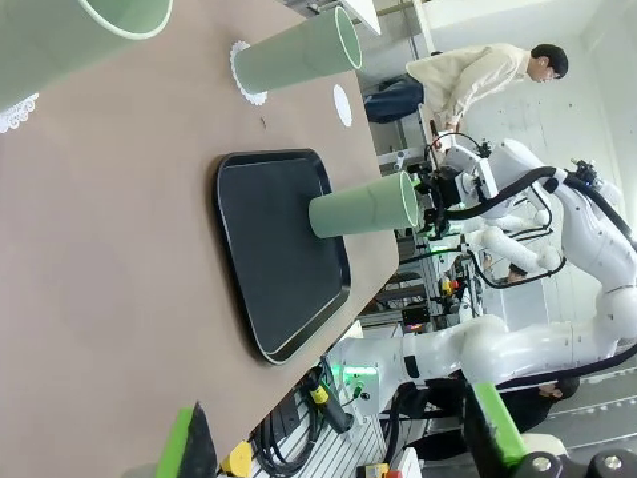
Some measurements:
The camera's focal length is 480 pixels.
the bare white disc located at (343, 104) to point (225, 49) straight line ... 48.5 cm
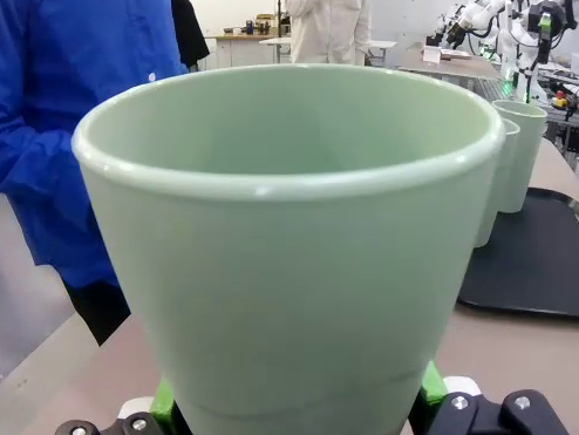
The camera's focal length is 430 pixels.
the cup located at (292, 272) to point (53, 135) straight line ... 55.0 cm
